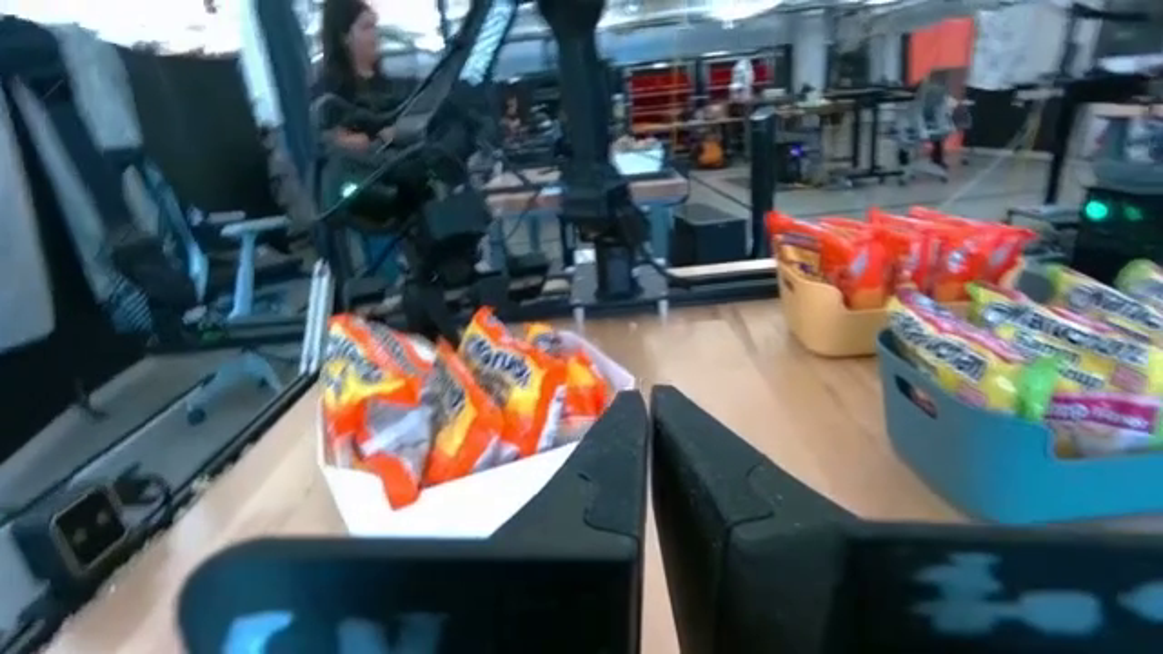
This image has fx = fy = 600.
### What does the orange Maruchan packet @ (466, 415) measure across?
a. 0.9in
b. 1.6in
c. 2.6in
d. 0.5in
b.

